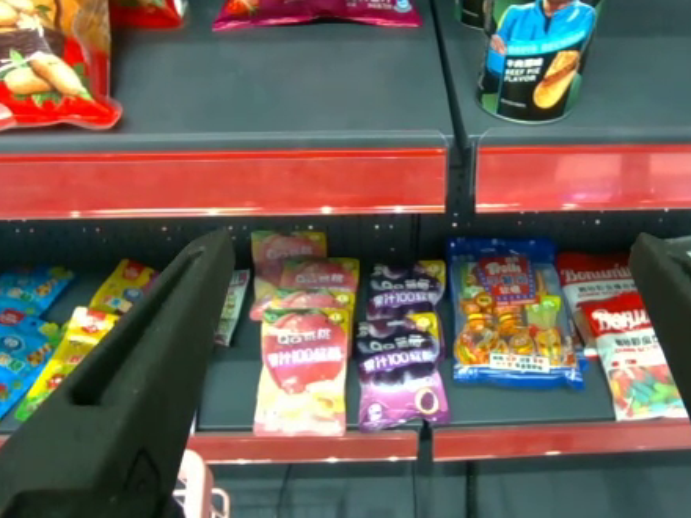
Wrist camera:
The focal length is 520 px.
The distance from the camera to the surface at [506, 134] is 31.8 cm.
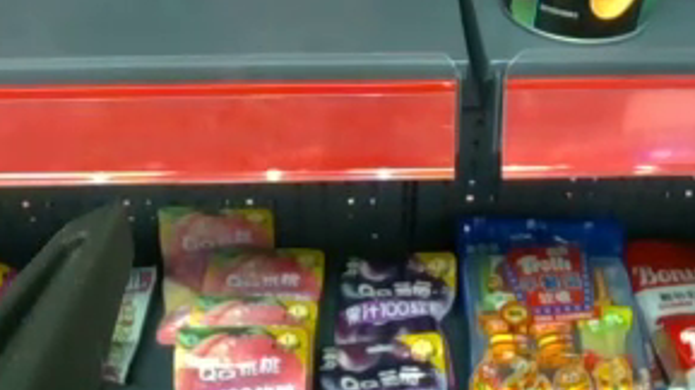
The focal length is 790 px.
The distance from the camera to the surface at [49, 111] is 32.9 cm.
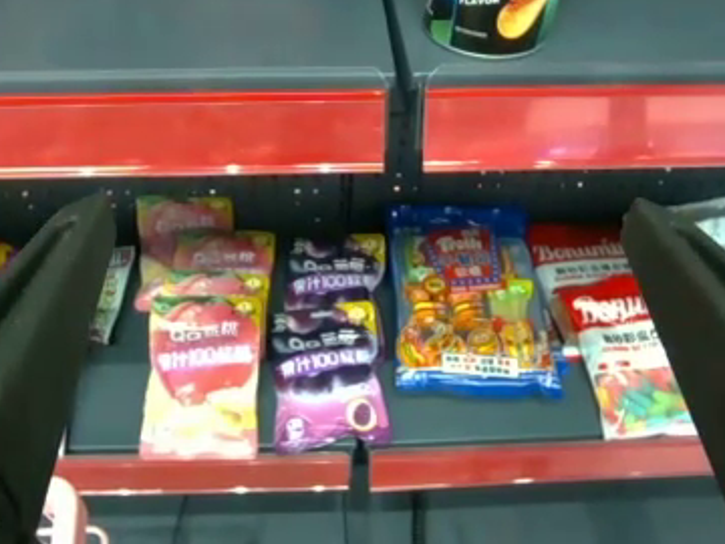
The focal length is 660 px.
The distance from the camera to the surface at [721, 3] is 38.3 cm.
